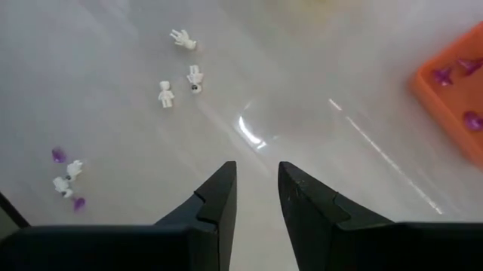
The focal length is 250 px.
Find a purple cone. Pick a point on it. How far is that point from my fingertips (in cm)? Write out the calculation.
Where the fingertips would meet: pixel (263, 176), depth ≈ 10.9 cm
Purple cone: pixel (473, 121), depth ≈ 26.2 cm
Forward = object depth - fingertip depth = 26.2 - 10.9 = 15.3 cm
Right of the fingertips ≈ 24.2 cm
Down from the fingertips ≈ -3.3 cm
Total distance = √(forward² + right² + down²) = √(15.3² + 24.2² + (-3.3)²) = 28.8 cm
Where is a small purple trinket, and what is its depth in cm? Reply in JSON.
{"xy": [59, 156], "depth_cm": 37.8}
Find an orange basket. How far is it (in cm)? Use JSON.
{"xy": [448, 80], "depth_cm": 26.0}
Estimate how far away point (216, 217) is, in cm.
6.1
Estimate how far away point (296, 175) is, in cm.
9.2
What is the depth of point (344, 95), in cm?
28.7
